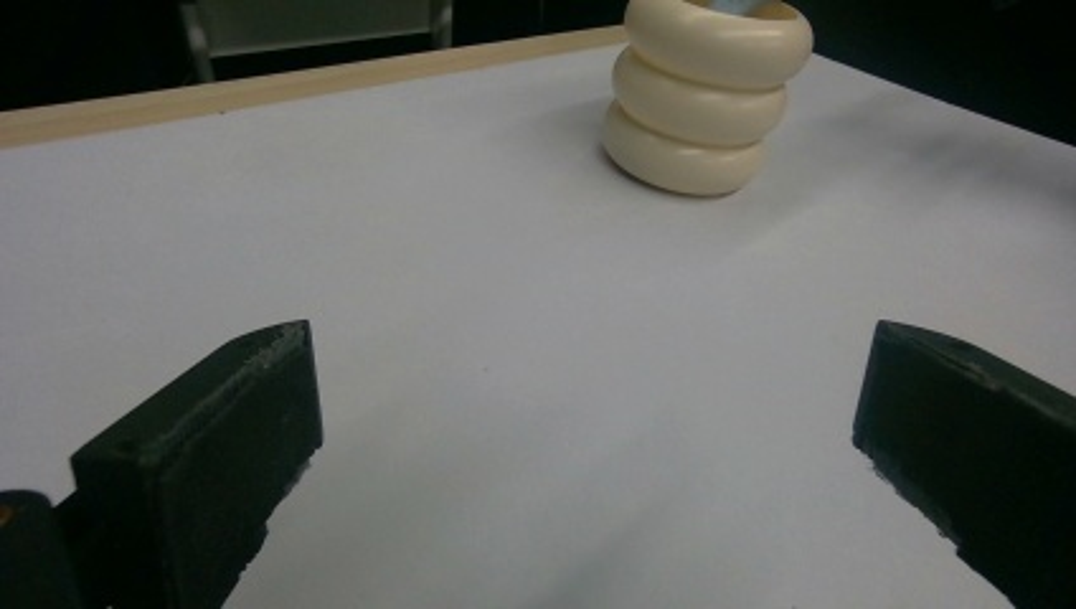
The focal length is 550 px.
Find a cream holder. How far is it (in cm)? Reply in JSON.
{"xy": [706, 62], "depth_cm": 27.7}
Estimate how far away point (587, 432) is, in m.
0.198
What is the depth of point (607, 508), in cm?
17.8
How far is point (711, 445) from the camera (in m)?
0.203
